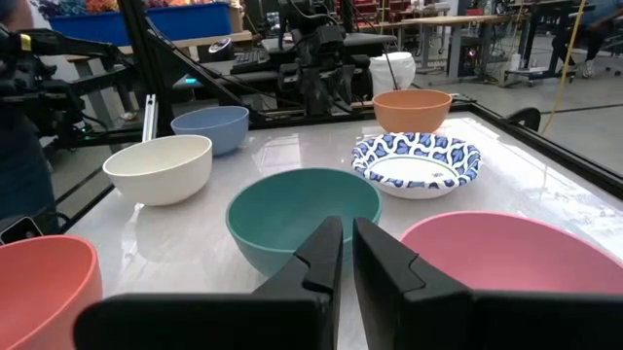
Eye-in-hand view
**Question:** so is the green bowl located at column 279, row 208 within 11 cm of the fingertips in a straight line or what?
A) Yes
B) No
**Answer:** B)

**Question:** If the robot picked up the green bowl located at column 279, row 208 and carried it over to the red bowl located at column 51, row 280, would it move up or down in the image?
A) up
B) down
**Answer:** B)

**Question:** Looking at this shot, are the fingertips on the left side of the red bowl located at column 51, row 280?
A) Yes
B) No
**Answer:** B)

